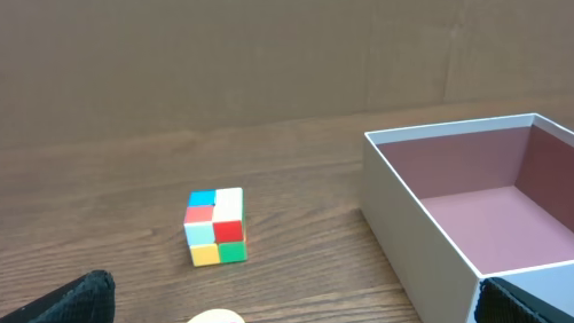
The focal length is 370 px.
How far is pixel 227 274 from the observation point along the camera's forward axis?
333 millimetres

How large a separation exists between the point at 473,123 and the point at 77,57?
1.712ft

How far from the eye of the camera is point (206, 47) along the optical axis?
1.797 ft

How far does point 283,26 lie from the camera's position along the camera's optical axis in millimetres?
549

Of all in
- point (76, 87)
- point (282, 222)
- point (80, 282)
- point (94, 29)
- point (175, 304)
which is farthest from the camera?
point (76, 87)

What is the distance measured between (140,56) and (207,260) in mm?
343

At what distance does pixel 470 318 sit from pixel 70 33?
56.9 centimetres

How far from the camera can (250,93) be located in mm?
591

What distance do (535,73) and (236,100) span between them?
535mm

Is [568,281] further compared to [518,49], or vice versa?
[518,49]

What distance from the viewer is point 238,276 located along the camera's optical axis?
32.9 centimetres

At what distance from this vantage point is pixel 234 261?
0.345m

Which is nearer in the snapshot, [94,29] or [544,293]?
[544,293]

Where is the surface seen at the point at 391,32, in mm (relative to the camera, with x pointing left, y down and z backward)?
(-164, -203, -577)

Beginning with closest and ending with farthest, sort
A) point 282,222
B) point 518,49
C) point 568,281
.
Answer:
point 568,281 → point 282,222 → point 518,49

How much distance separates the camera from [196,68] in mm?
559

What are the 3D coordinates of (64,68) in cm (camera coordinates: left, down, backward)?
(31.6, -13.3, -53.3)

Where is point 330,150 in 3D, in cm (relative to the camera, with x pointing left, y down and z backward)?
(-6.1, -1.5, -52.2)

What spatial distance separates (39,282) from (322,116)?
446 mm

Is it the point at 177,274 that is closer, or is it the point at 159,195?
the point at 177,274

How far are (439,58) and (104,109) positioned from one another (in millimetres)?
540

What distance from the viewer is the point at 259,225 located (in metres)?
0.390

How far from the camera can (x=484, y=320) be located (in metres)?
0.091
